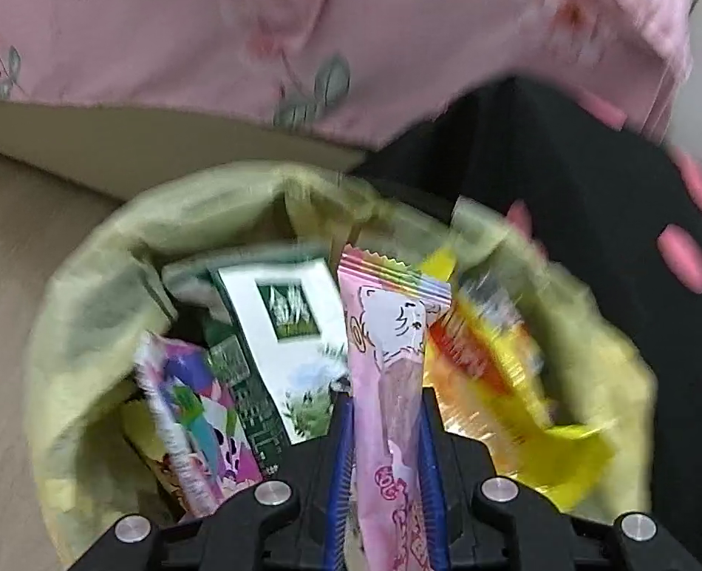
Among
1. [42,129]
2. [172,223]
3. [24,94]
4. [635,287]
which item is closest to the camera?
[172,223]

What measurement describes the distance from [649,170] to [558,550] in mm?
322

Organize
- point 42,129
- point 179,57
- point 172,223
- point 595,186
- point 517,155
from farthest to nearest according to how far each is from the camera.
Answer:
point 42,129
point 179,57
point 517,155
point 595,186
point 172,223

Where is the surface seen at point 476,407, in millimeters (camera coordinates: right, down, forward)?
(43, 42, 150)

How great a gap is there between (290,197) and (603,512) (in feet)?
0.57

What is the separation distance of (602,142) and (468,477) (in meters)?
0.29

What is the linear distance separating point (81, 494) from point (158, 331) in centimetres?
6.6

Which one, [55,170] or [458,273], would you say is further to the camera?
[55,170]

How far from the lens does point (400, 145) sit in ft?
1.39

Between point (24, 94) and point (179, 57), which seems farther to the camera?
point (24, 94)

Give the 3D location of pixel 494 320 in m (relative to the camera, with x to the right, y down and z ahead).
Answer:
(0.053, 0.013, 0.161)

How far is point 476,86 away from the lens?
0.33 meters

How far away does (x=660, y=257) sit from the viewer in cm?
21.0

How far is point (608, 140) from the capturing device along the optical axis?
0.28 metres

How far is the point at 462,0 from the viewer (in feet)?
1.24

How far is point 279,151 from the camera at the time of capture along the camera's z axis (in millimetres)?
581

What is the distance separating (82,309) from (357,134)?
44.8 centimetres

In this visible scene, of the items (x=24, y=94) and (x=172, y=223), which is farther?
(x=24, y=94)

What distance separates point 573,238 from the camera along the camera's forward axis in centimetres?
21.7

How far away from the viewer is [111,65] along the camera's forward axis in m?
0.53

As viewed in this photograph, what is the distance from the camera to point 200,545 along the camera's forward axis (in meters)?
0.07

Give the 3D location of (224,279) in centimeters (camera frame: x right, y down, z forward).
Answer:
(-4.7, -0.2, 16.6)

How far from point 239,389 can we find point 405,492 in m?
0.07
